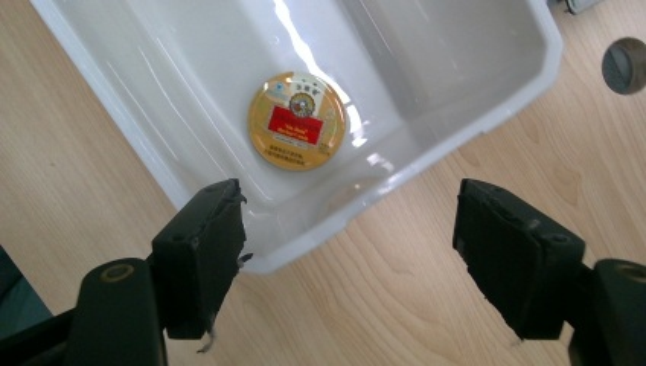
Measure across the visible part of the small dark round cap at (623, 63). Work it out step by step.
True size ~ 4.9 cm
Endpoints: (623, 37), (623, 95)
Apparent size = 95 - 37 = 58 px
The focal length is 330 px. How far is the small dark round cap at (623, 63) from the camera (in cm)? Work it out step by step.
Distance = focal length * true size / apparent size = 330 * 4.9 / 58 = 27.9 cm
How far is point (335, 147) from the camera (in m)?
0.245
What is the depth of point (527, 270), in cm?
6.8
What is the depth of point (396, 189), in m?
0.271
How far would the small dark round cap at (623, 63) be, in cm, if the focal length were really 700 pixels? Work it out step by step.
Distance = focal length * true size / apparent size = 700 * 4.9 / 58 = 59.1 cm
